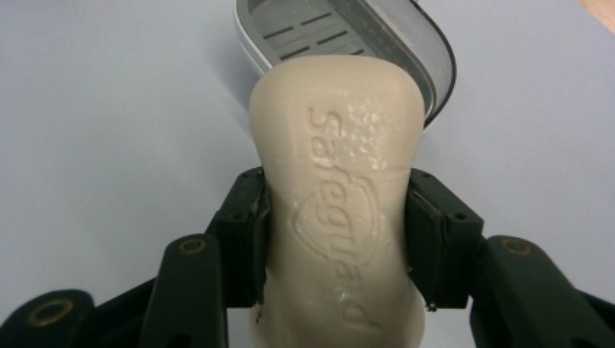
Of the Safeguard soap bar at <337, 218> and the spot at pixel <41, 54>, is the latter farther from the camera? yes
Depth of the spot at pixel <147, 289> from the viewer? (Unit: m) 0.065 m
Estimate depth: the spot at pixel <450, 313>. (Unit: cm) 18.7 cm
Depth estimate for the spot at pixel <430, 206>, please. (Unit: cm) 7.8 cm
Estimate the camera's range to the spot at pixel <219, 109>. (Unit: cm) 20.9 cm
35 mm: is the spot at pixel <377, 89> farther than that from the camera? yes
